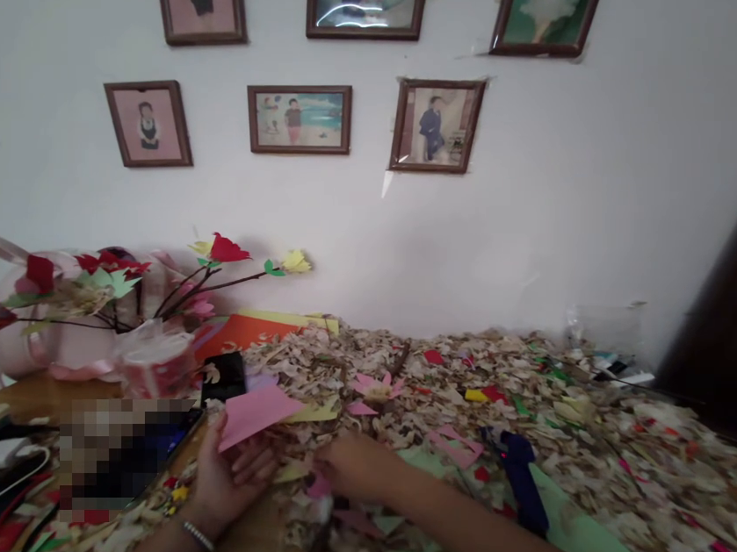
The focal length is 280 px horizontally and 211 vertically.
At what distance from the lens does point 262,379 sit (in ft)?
1.652

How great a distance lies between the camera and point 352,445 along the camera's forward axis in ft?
1.053

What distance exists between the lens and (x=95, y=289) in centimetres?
38.0

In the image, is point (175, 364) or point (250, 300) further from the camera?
point (250, 300)

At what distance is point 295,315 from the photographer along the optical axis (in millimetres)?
679

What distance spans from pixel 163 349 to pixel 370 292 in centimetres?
43.5

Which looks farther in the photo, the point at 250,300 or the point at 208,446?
the point at 250,300

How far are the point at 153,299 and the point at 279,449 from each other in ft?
1.346

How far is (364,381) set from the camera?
1.683 ft

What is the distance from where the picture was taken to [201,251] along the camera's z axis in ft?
1.771

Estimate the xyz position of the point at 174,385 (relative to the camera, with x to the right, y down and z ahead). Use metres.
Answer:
(-0.321, 0.240, 0.445)

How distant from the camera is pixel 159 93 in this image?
1.603ft

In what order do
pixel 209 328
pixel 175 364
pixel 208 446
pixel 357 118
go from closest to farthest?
pixel 208 446, pixel 175 364, pixel 357 118, pixel 209 328

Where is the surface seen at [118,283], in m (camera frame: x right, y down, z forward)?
(-0.374, 0.014, 0.389)

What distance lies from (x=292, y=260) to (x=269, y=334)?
0.245 metres

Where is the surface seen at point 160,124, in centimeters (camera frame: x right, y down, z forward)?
(-41.7, -40.3, 51.3)

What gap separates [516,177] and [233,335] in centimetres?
77.4

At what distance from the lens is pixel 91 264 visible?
40.3 cm

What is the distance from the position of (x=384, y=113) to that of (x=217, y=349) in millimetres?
730

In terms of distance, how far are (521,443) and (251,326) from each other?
0.576 metres

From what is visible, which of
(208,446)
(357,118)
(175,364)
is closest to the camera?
(208,446)

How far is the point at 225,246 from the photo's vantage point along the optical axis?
498 millimetres
